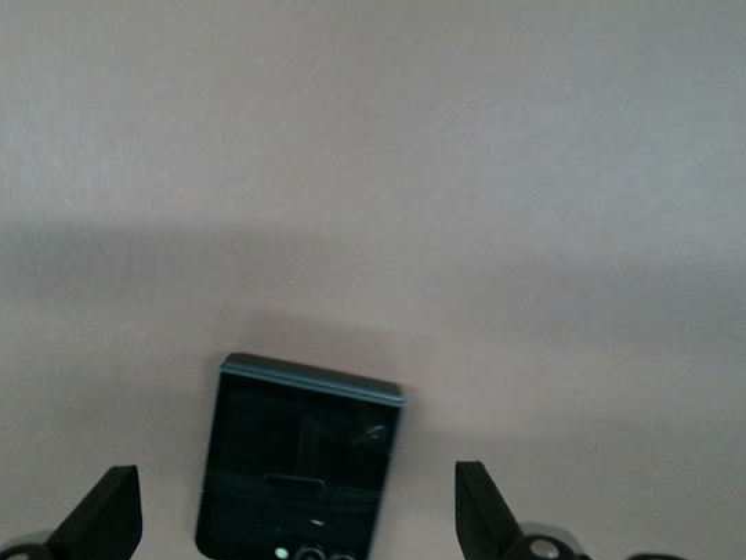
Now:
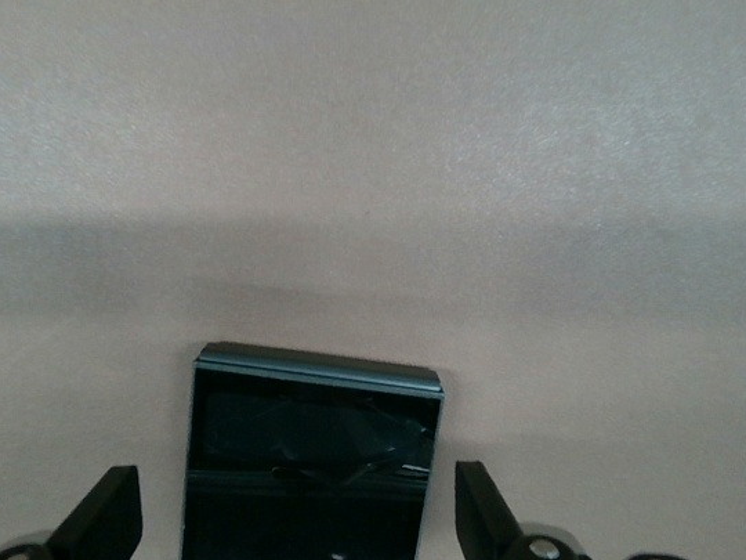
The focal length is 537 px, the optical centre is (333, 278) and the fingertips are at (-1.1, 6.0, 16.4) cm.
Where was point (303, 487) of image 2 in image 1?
[294, 468]
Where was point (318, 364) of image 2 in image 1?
[314, 375]
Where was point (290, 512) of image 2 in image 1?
[283, 486]
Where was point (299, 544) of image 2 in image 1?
[288, 511]
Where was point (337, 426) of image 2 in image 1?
[323, 423]
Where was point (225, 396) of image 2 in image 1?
[242, 394]
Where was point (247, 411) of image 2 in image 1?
[257, 407]
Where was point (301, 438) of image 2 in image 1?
[295, 430]
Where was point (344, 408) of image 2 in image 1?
[329, 409]
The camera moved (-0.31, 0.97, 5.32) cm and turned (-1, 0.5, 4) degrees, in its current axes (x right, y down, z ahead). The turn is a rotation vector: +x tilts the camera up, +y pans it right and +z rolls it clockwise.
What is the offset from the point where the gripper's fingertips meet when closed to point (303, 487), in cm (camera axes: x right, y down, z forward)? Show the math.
Match in image 1: (294, 468)
Lens distortion: small
Without the rotation = (294, 468) rotated by (1, -0.5, -4) degrees = (302, 460)
Parallax in y = 460 - 487 = -27 px
Pixels from centre = 460 - 278 = 182 px
Depth = (focal length * move down - pixels from centre * move ahead) / parallax = (537 * 0.97 - 182 * 5.32) / (-27) = (520.89 - 968.24) / (-27) = -447.35 / (-27) = 16.6 cm
Right of the camera = (x - centre x) * depth / focal length = (303 - 333) * 16.6 / 537 = -0.9 cm
Down from the camera = (y - centre y) * depth / focal length = (487 - 278) * 16.6 / 537 = 6.5 cm
Offset = (right, down, depth) - fingertips = (-0.9, 6.5, 16.6) - (-1.1, 6.0, 16.4) = (0.2, 0.5, 0.2) cm
Would closing now pinch that exact spot? yes
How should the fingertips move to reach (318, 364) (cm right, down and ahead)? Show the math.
Match in image 1: (314, 375)
Lens distortion: small
Without the rotation = (314, 375) rotated by (1, -0.5, -4) degrees = (316, 367)
Parallax in y = 367 - 364 = 3 px, too small to triangulate
Depth ~ 15.9 cm
Right of the camera = (x - centre x) * depth / focal length = (318 - 333) * 15.9 / 537 = -0.4 cm
Down from the camera = (y - centre y) * depth / focal length = (364 - 278) * 15.9 / 537 = 2.5 cm
Offset = (right, down, depth) - fingertips = (-0.4, 2.5, 15.9) - (-1.1, 6.0, 16.4) = (0.7, -3.5, -0.5) cm
Would closing now pinch that exact spot? no
